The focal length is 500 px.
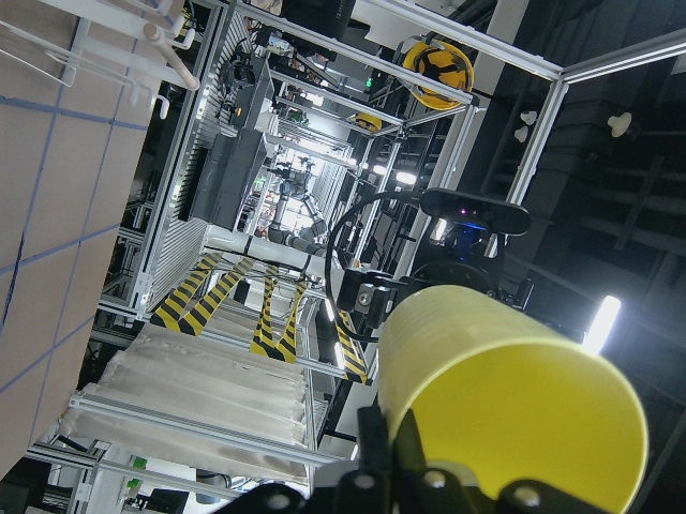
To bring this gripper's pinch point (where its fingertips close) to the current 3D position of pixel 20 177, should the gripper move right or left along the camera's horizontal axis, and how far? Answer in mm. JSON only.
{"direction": "left", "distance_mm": 459}

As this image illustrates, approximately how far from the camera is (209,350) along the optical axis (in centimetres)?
306.4

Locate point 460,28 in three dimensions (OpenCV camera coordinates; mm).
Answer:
(269, -543, 1169)

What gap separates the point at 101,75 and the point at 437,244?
0.72 meters

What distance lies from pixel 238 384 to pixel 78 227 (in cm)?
203.9

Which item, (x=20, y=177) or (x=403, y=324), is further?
(x=20, y=177)

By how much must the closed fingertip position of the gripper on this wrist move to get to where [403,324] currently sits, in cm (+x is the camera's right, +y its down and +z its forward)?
(1.0, -3.2, 2.9)

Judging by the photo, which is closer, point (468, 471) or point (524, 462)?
point (468, 471)

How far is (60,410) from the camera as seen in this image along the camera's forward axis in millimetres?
1246

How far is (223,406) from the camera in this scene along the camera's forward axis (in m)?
2.60

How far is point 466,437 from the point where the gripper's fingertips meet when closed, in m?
0.08

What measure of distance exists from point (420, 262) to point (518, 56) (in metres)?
1.00

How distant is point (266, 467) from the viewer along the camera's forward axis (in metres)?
2.09

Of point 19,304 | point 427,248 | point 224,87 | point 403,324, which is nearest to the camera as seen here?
point 403,324

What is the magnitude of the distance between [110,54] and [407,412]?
0.77 meters

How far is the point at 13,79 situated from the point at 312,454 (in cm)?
126.6

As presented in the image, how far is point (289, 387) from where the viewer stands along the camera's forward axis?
301.9 cm

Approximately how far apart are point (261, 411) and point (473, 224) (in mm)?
2513

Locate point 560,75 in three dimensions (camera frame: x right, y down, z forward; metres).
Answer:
(0.515, -0.442, 1.194)

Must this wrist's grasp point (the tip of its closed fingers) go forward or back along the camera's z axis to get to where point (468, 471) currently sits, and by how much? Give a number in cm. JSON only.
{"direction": "back", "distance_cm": 3.5}

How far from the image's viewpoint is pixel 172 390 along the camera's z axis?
2568mm

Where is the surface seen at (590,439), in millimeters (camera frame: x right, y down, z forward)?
(90, 67, 183)

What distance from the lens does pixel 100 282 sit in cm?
122.5

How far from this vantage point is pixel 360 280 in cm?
33.1

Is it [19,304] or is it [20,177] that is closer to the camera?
[20,177]

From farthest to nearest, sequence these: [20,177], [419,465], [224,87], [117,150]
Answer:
1. [224,87]
2. [117,150]
3. [20,177]
4. [419,465]

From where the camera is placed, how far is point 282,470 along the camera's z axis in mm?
2082
